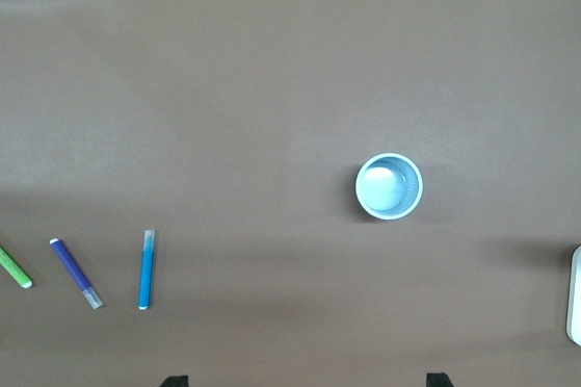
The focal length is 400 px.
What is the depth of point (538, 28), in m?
0.61
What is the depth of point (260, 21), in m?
0.62
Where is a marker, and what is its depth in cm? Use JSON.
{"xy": [58, 248], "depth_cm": 65.2}
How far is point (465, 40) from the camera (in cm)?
61.1
